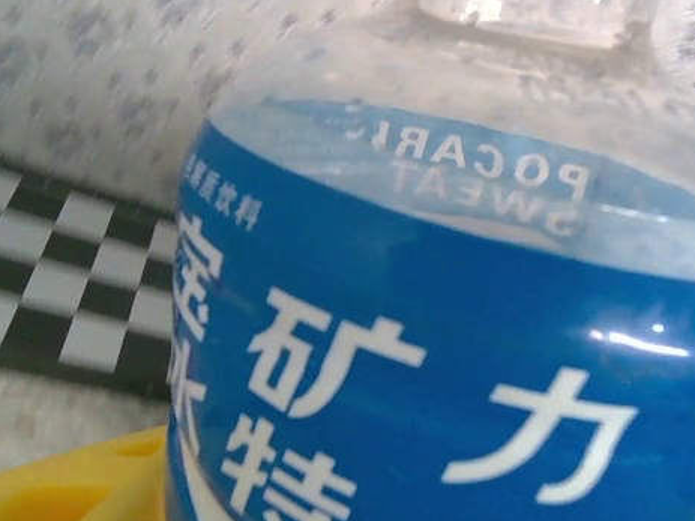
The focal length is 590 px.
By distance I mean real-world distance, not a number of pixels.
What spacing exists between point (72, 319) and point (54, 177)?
0.152 metres

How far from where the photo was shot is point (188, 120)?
568 millimetres

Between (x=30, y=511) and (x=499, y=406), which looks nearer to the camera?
(x=499, y=406)

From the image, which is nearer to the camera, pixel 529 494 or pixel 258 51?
pixel 529 494

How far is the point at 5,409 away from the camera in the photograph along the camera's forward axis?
0.456 m

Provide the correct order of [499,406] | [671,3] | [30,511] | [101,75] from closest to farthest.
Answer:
[499,406]
[30,511]
[671,3]
[101,75]

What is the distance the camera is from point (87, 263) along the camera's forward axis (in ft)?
1.688

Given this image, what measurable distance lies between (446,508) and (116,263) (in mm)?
520

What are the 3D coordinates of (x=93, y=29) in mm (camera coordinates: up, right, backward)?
(198, -217, -506)

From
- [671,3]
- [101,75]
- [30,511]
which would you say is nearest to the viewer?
[30,511]

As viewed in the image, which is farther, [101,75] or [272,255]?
[101,75]

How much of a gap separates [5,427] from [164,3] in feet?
1.144

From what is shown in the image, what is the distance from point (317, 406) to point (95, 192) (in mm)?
564

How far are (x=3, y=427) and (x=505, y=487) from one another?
48.8cm

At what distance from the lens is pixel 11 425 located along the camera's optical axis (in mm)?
452

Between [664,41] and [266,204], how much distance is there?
0.538 meters

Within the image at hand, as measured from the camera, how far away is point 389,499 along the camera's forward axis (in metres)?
0.052

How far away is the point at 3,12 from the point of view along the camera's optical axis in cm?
50.0

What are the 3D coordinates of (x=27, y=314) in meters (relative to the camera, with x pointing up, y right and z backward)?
(-0.041, -0.242, -0.466)

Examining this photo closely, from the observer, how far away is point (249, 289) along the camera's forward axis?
0.194ft

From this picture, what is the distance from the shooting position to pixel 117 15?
49.6 centimetres

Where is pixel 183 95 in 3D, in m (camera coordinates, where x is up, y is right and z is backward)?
(0.153, -0.151, -0.548)

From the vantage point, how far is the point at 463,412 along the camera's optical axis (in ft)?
0.167
